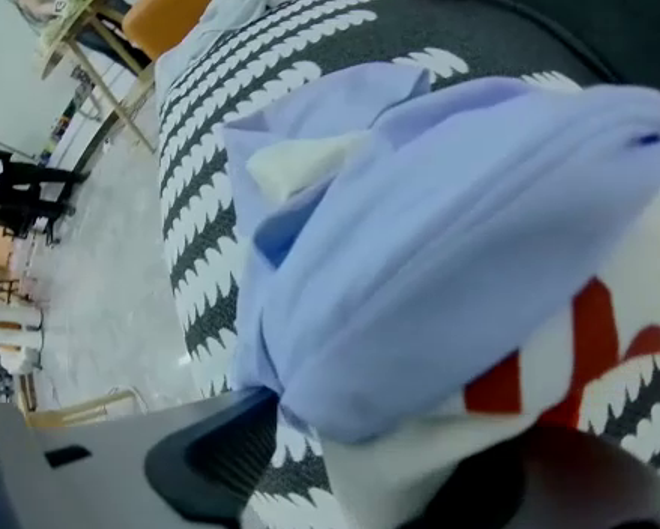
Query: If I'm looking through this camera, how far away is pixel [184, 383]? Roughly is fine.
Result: Somewhere near 659 mm.
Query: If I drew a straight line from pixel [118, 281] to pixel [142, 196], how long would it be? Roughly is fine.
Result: ~439 mm
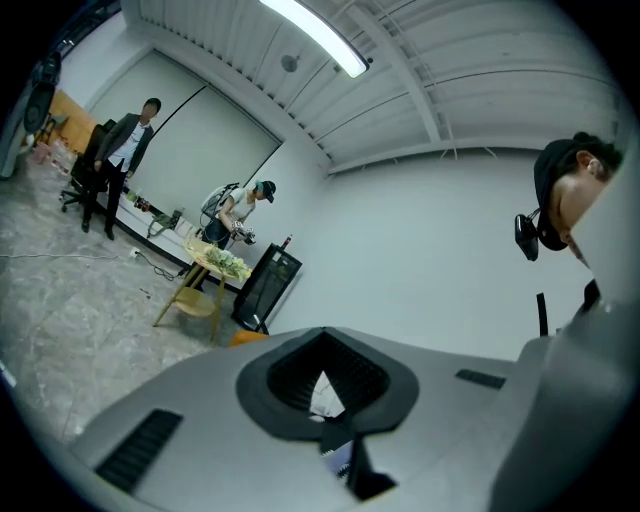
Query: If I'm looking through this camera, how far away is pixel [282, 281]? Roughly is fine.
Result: Somewhere near 1454 mm.
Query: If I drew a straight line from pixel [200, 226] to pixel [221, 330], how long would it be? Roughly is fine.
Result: ~1293 mm
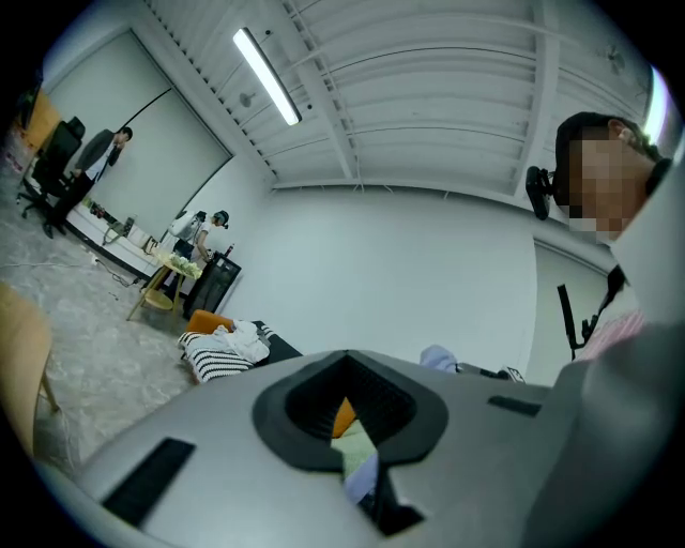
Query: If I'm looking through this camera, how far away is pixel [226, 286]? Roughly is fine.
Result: Somewhere near 1669 mm.
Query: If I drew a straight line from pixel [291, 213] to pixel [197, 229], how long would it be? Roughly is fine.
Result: ~1150 mm
